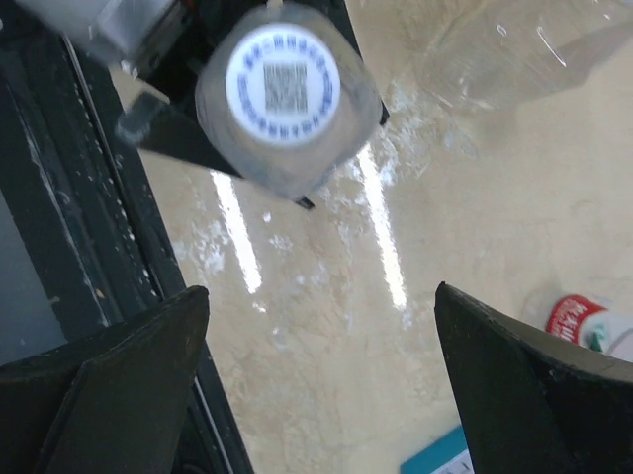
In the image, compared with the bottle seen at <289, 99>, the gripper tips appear lower.
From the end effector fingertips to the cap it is 80 mm.
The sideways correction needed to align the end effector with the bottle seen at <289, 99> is 8 mm left.
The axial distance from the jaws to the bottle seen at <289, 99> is 12 mm.
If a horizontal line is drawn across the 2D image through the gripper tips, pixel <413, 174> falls above it.
